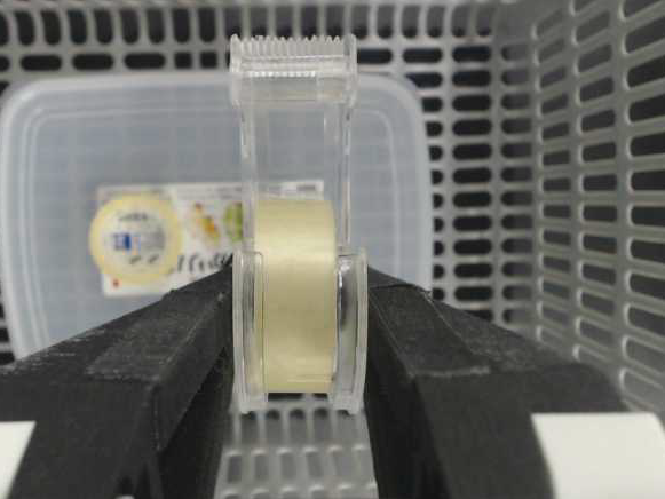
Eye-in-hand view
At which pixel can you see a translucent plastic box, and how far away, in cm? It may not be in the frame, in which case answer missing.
(61, 187), 34.4 centimeters
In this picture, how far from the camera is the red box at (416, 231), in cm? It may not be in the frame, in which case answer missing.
missing
